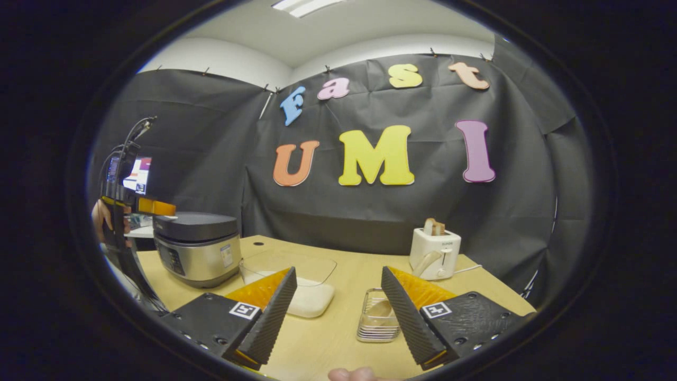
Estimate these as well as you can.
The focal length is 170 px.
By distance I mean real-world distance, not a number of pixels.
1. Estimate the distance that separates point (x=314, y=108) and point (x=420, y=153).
Approximately 771 millimeters.
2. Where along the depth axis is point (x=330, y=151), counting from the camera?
Approximately 888 millimeters.
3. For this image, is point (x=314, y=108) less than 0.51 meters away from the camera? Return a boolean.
False
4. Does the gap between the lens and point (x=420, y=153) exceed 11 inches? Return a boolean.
True
